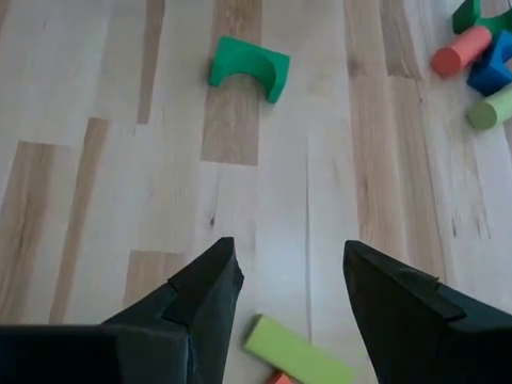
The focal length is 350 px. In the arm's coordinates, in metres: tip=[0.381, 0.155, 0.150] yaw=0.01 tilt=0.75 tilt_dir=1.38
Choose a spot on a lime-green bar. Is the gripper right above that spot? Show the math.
Lime-green bar: at (297, 355)
Going straight down, the gripper lands at: (235, 296)
Error right in the image ≈ 0.042 m
Error up in the image ≈ -0.038 m
Image right, in the arm's axes = (cos(yaw), sin(yaw)) = (cos(0.01), sin(0.01)) = (1.000, 0.010)
Image up, in the arm's axes = (-sin(yaw), cos(yaw)) = (-0.010, 1.000)
Move = error right × image right + error up × image up = 0.042 × (1.000, 0.010) + (-0.038) × (-0.010, 1.000) = (0.042, -0.038) m
New position = tip + move = (0.381, 0.155) + (0.042, -0.038) = (0.423, 0.117) m
Length of the move = √(0.042² + (-0.038)²) = 0.057 m
Lined up (within 0.02 m)? 0.057 ≥ 0.02, so no
